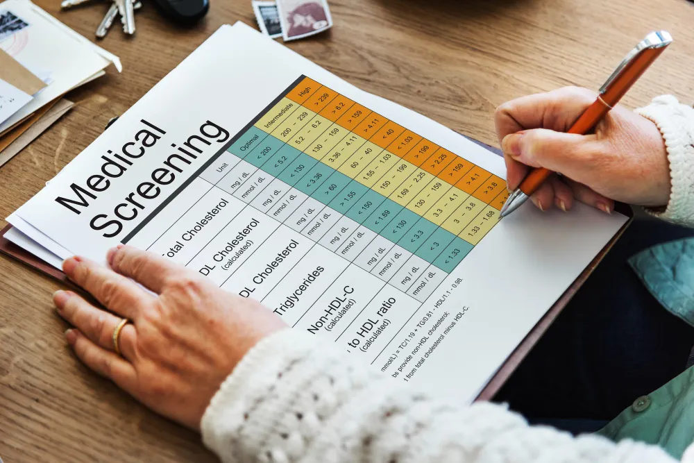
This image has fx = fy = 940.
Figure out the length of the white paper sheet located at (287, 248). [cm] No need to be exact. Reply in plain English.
About 26 centimeters, I think.
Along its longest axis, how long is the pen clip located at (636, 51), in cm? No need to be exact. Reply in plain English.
Roughly 4 centimeters.
